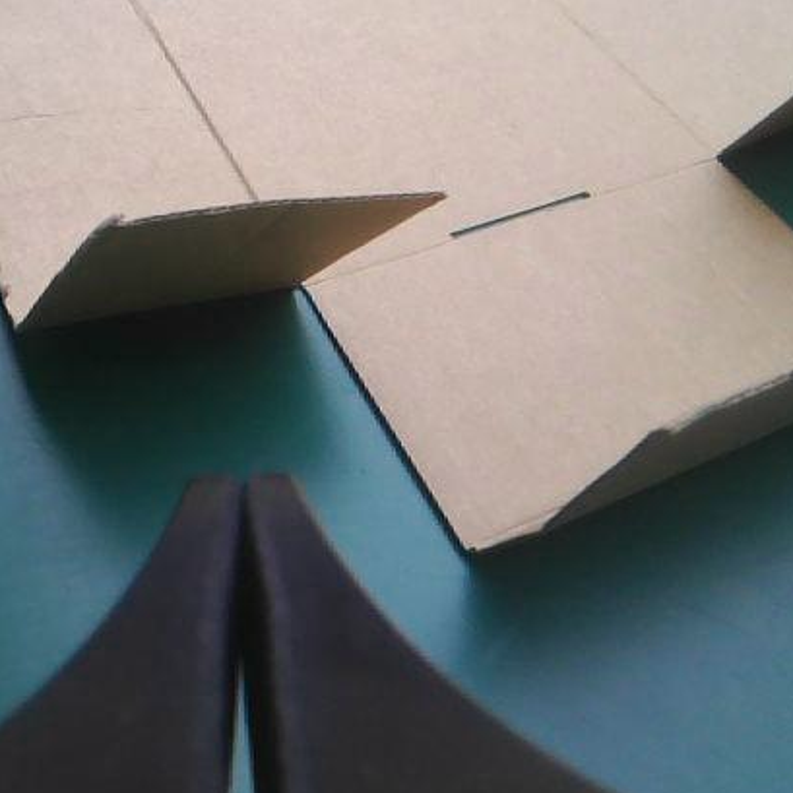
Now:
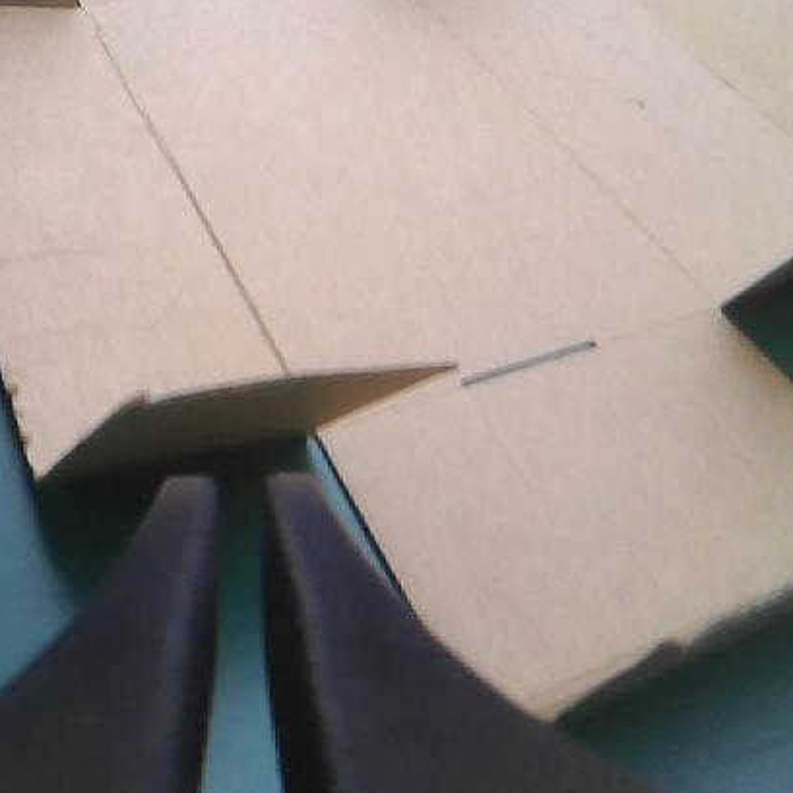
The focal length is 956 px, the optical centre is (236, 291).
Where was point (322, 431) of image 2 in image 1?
[309, 282]
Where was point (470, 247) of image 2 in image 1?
[460, 103]
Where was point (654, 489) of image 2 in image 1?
[646, 330]
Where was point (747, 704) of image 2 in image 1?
[738, 528]
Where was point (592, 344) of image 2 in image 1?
[585, 194]
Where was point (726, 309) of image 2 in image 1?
[723, 157]
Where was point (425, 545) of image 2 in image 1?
[413, 387]
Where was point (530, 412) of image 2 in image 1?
[520, 259]
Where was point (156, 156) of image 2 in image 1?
[134, 20]
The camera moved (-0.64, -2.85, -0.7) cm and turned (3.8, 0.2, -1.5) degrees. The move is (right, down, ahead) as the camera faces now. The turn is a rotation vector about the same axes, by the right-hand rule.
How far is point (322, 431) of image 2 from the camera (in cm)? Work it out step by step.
Same point in image 1: (309, 282)
Lens distortion: small
With the camera's turn undone = (309, 282) rotated by (-3.8, -0.2, 1.5) degrees = (305, 347)
Shift in y = 347 - 431 = -84 px
Pixels from centre = 347 - 291 = 56 px
Depth = (focal length × move down - pixels from centre × move ahead) / shift = (956 × (-2.85) - 56 × (-0.7)) / (-84) = (-2724.6 - (-39.2)) / (-84) = -2685.4 / (-84) = 32.0 cm
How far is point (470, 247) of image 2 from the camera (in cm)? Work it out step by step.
Same point in image 1: (460, 103)
Lens distortion: small
With the camera's turn undone = (460, 103) rotated by (-3.8, -0.2, 1.5) degrees = (458, 174)
Shift in y = 174 - 247 = -73 px
Pixels from centre = 174 - 291 = -117 px
Depth = (focal length × move down - pixels from centre × move ahead) / shift = (956 × (-2.85) - (-117) × (-0.7)) / (-73) = (-2724.6 - 81.9) / (-73) = -2806.5 / (-73) = 38.4 cm
